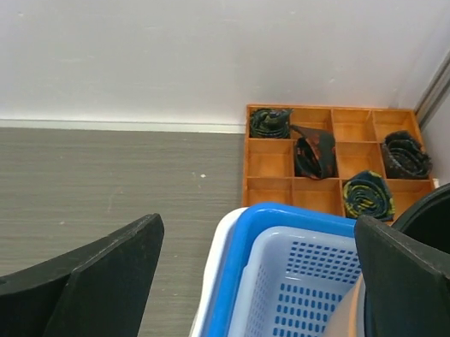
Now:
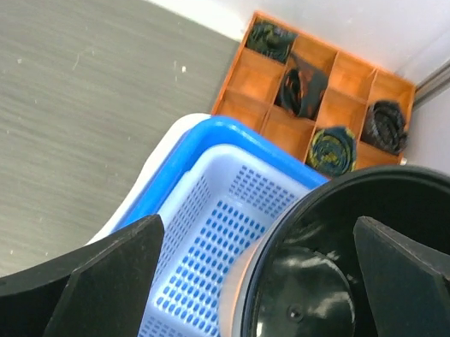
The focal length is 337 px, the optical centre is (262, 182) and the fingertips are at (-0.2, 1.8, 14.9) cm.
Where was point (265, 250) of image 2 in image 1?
[367, 311]
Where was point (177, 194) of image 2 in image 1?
[244, 291]
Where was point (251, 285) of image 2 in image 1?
out of view
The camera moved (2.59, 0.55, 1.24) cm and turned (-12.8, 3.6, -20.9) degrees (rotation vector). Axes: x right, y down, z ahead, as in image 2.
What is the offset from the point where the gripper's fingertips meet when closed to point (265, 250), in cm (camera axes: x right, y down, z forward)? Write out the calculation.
Match in image 1: (367, 311)
Lens distortion: small
Without the rotation = (367, 311) rotated by (12.8, -3.6, 20.9) degrees = (303, 253)
Parallax in x = 303 - 265 = 38 px
Pixels from centre = 303 - 262 = 41 px
Depth = (focal length * move right - pixels from centre * move ahead) / parallax = (337 * 2.59 - 41 * 1.24) / 38 = (872.83 - 50.84) / 38 = 821.99 / 38 = 21.6 cm
Right of the camera = (x - centre x) * depth / focal length = (265 - 262) * 21.6 / 337 = 0.2 cm
Down from the camera = (y - centre y) * depth / focal length = (250 - 182) * 21.6 / 337 = 4.4 cm
Offset = (right, down, depth) - fingertips = (0.2, 4.4, 21.6) - (-0.2, 1.8, 14.9) = (0.4, 2.6, 6.7) cm
Between the fingers? no
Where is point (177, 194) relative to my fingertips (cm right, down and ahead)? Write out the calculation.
Match in image 1: (244, 291)
Lens distortion: small
Without the rotation = (244, 291) rotated by (12.8, -3.6, 20.9) degrees = (201, 198)
Parallax in x = 201 - 177 = 24 px
Pixels from centre = 201 - 262 = -61 px
Depth = (focal length * move right - pixels from centre * move ahead) / parallax = (337 * 2.59 - (-61) * 1.24) / 24 = (872.83 - (-75.64)) / 24 = 948.47 / 24 = 39.5 cm
Right of the camera = (x - centre x) * depth / focal length = (177 - 262) * 39.5 / 337 = -10.0 cm
Down from the camera = (y - centre y) * depth / focal length = (194 - 182) * 39.5 / 337 = 1.4 cm
Offset = (right, down, depth) - fingertips = (-10.0, 1.4, 39.5) - (-0.2, 1.8, 14.9) = (-9.8, -0.4, 24.6) cm
Between the fingers? no
